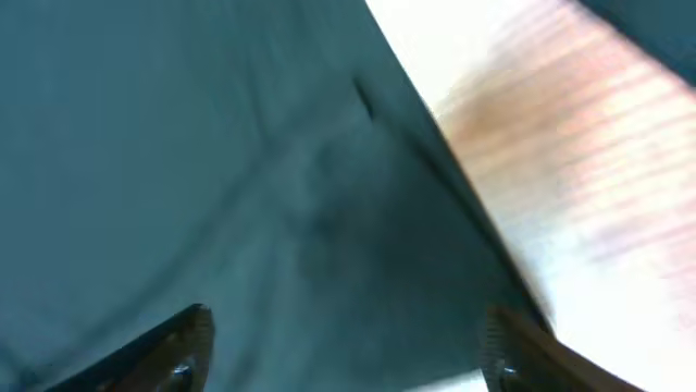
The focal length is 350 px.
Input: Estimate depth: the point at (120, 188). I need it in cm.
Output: 19.7 cm
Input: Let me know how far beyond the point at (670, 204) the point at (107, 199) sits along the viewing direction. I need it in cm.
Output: 7.5 cm
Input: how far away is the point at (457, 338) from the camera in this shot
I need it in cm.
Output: 16.6 cm
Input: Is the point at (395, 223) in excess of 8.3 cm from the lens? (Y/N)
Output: Y
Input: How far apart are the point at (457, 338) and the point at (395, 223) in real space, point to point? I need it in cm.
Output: 6.3 cm
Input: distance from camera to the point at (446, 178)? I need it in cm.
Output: 14.6 cm
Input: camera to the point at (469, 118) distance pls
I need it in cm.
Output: 13.8 cm
